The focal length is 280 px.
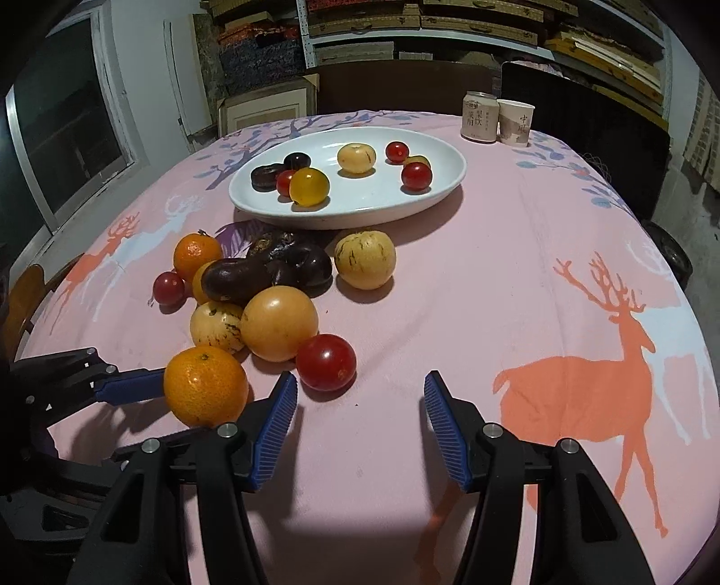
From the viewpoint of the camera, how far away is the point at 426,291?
183 millimetres

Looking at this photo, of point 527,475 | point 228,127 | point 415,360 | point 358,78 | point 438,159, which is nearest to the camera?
point 527,475

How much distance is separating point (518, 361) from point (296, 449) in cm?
13.1

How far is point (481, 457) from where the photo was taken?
0.068 metres

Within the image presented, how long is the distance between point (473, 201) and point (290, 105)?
1328mm

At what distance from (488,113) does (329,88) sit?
3.585 feet

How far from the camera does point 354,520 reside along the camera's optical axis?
0.323 ft

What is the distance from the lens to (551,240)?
20.5 cm

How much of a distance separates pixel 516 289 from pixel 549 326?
0.120 ft

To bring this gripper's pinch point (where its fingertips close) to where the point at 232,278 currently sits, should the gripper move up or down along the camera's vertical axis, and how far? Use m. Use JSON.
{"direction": "up", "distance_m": 0.052}

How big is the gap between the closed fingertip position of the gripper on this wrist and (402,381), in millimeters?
25

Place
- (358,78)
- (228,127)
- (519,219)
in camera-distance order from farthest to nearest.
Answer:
1. (228,127)
2. (358,78)
3. (519,219)

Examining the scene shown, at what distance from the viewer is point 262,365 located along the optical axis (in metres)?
0.158

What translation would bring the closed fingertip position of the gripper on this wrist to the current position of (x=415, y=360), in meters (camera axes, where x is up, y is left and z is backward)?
(0.006, -0.028, -0.022)

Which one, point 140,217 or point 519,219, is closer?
point 519,219

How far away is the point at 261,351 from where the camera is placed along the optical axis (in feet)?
0.468

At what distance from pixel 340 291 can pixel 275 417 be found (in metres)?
0.115

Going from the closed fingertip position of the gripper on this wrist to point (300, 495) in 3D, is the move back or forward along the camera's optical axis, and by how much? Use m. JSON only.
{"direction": "back", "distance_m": 0.022}

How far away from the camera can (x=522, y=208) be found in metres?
0.242

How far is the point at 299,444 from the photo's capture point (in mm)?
125

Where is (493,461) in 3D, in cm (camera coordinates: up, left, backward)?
(-4.4, -3.7, -6.3)

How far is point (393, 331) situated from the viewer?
0.542ft

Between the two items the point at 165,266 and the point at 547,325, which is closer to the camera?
the point at 547,325

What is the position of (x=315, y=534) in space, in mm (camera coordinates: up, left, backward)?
(-105, 21, -94)

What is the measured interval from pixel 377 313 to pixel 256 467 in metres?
0.124

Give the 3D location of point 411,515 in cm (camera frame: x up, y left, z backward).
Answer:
(-9.4, -2.3, -9.8)

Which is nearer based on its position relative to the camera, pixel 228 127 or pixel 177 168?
pixel 177 168
